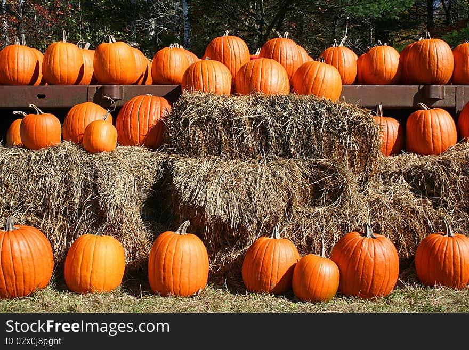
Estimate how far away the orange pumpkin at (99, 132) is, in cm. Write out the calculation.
Opposite edges: (107, 111), (107, 152)
Actual size ≈ 34.0 cm
Size in the image = 152 − 111 = 41 px
Focal length ≈ 450 px
Depth = focal length × actual size / size in the image = 450 × 34.0 / 41 = 373.2 cm
